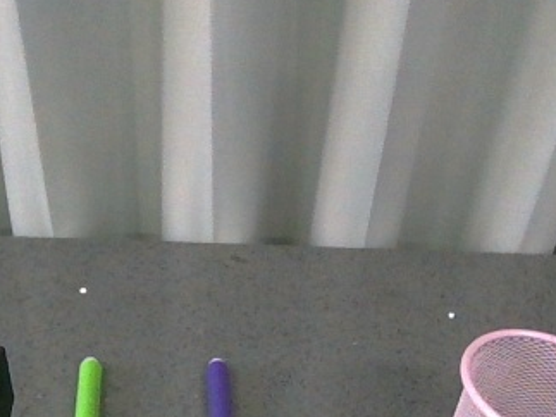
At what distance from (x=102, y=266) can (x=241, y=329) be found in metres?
0.150

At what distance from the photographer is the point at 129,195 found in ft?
2.222

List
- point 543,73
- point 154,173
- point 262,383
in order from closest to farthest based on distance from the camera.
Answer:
point 262,383
point 543,73
point 154,173

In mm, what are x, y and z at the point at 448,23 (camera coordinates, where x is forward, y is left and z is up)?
(594, -141, 155)

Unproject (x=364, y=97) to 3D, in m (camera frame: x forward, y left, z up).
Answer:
(0.594, -0.071, 0.094)

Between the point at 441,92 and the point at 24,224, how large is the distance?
1.330ft

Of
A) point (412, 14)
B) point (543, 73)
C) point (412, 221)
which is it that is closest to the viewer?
point (412, 14)

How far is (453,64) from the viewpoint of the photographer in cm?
62.1

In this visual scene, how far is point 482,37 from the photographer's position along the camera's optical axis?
24.23 inches

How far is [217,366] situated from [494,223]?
1.102 feet

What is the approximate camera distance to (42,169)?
0.594 metres

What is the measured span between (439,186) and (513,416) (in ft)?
1.004

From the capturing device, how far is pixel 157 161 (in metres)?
0.642

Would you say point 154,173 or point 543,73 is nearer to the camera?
point 543,73

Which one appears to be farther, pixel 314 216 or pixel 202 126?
pixel 314 216

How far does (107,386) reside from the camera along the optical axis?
0.477 meters

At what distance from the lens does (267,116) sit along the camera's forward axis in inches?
24.26

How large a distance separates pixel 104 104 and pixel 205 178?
11.4cm

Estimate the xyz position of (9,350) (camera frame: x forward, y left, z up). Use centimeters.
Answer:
(49.9, 20.3, -10.7)

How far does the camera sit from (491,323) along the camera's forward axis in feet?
1.935

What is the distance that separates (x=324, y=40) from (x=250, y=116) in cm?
9.0

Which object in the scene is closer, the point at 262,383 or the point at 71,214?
the point at 262,383

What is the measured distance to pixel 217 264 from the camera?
62.8 cm
